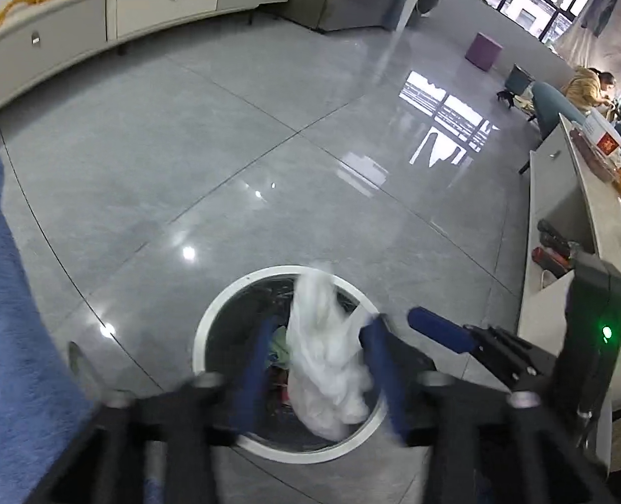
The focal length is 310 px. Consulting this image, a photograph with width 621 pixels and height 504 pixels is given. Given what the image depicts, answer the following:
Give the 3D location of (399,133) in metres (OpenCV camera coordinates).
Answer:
(0.365, -0.486, 1.159)

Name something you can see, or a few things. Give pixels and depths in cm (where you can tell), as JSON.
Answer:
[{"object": "white tissue wad", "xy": [325, 354]}, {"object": "grey floor", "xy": [274, 144], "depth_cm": 92.0}, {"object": "round trash bin", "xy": [205, 329], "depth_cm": 33.7}]

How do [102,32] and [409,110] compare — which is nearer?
[102,32]

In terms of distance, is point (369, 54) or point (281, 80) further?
point (369, 54)

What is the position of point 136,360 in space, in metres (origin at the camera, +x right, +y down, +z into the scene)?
(-0.347, 0.218, 0.511)

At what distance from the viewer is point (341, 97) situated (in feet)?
3.906

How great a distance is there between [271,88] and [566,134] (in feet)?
4.055

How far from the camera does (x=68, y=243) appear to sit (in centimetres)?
57.5

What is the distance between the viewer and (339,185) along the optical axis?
89.8 centimetres

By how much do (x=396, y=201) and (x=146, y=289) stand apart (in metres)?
0.750

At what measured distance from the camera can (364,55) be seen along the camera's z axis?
5.153 feet

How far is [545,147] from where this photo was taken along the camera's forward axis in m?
1.080

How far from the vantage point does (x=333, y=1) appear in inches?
54.43

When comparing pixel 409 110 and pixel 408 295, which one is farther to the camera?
pixel 409 110

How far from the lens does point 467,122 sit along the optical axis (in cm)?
147.6

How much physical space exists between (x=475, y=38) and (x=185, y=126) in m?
3.108

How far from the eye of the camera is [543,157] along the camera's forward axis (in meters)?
1.060

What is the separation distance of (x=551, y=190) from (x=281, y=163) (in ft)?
3.224
